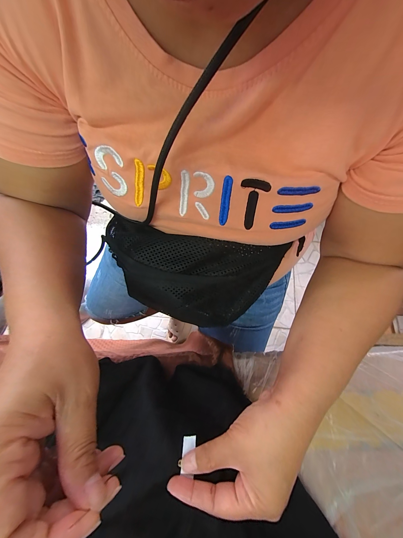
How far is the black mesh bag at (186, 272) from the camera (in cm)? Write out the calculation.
Endpoints: (103, 237), (279, 265)
Real size ≈ 23.2 cm
Size in the image = √((279 − 103)² + (265 − 237)²) = 178 px
Focal length ≈ 220 px
Depth = focal length × real size ÷ size in the image = 220 × 23.2 ÷ 178 = 28.7 cm
